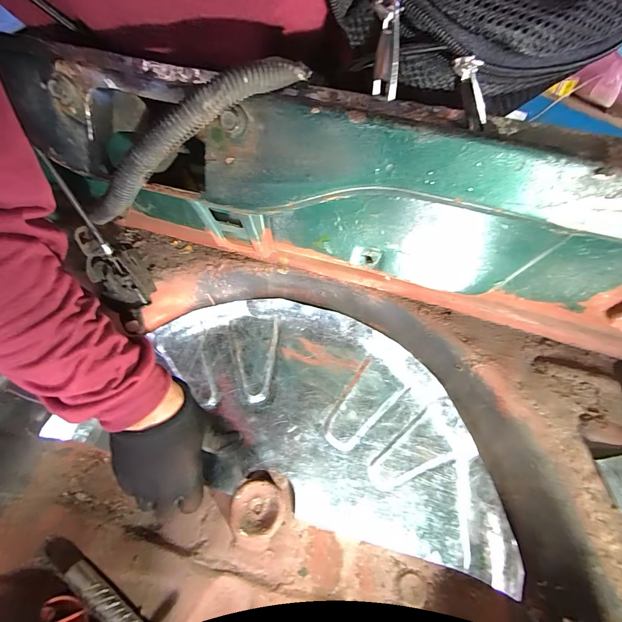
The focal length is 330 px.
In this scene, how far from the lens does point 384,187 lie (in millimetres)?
184

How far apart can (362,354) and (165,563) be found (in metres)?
0.332

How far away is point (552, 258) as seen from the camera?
0.938 ft

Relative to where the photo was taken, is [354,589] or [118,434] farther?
[354,589]

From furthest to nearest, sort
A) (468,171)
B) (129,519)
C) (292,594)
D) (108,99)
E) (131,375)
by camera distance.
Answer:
(129,519), (292,594), (131,375), (108,99), (468,171)

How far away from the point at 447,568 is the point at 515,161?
0.437 metres

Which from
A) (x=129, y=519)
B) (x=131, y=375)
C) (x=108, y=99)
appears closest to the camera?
(x=108, y=99)

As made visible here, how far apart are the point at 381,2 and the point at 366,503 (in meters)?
0.439

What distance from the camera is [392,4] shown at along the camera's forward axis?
138 millimetres

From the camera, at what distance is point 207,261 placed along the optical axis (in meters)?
0.425

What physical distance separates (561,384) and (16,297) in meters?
0.507

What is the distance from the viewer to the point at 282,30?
0.181m

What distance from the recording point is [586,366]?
360 mm

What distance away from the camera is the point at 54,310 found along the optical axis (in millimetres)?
256

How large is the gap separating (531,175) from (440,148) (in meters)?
0.046

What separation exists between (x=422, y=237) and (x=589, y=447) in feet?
0.860

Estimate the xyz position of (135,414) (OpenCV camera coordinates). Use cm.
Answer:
(-16.6, 9.8, 30.7)

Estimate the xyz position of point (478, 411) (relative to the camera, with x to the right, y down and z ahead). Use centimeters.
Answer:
(20.3, 12.3, 39.5)

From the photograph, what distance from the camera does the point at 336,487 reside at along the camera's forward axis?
389 mm

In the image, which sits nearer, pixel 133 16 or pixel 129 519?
pixel 133 16

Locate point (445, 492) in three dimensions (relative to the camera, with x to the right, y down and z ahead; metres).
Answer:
(0.165, 0.221, 0.397)

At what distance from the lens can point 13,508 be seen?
1.233 feet

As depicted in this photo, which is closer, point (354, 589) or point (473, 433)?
point (354, 589)
